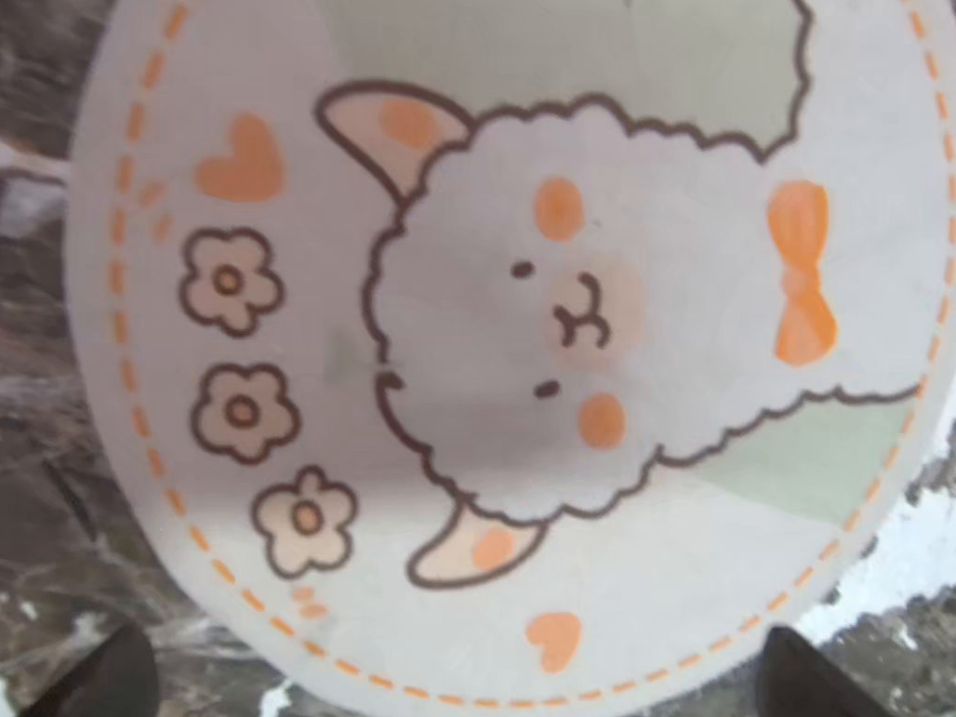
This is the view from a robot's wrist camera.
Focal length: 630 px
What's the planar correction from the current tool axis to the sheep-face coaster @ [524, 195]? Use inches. right 0.5 inches, up 2.1 inches
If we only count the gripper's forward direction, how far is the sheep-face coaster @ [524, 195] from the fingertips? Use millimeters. 47 millimeters
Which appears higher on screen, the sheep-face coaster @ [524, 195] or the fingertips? the sheep-face coaster @ [524, 195]
